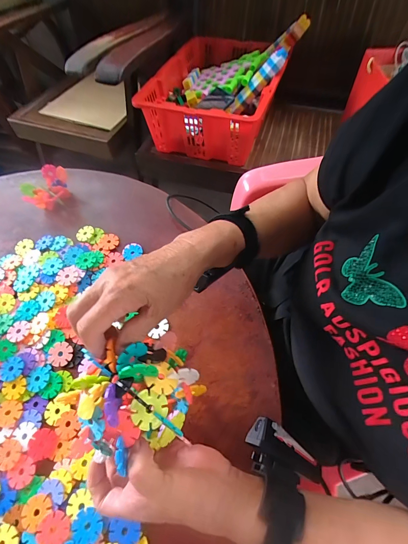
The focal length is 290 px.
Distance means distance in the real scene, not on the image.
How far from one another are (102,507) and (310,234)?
355mm

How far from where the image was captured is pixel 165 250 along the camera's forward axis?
0.885 feet

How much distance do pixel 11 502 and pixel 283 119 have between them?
1039 mm

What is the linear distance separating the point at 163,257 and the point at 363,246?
165mm

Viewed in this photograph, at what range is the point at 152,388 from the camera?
9.79 inches

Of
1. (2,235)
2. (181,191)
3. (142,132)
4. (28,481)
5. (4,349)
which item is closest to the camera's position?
(28,481)

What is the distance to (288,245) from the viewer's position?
364mm

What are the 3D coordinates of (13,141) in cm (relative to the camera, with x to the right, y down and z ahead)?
(-78.0, -53.6, 120.4)

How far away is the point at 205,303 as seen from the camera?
1.379ft

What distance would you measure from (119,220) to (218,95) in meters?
0.536

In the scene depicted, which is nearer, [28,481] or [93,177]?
[28,481]

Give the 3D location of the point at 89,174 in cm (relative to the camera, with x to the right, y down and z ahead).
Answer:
(-21.8, -18.6, 56.1)

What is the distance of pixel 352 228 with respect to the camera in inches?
9.75

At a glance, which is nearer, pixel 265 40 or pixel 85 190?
pixel 85 190

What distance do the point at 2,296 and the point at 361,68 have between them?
3.129 feet

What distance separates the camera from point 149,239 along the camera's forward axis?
1.645 feet

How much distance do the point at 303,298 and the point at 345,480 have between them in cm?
30.7

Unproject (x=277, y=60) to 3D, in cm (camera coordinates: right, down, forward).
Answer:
(19.2, -55.1, 76.5)

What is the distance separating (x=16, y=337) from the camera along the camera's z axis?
40.6cm

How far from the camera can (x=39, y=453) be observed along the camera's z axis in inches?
13.63

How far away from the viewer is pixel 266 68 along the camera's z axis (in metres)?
0.798

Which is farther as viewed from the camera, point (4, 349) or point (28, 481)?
point (4, 349)

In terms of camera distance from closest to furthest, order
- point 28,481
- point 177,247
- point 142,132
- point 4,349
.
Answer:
point 177,247 < point 28,481 < point 4,349 < point 142,132
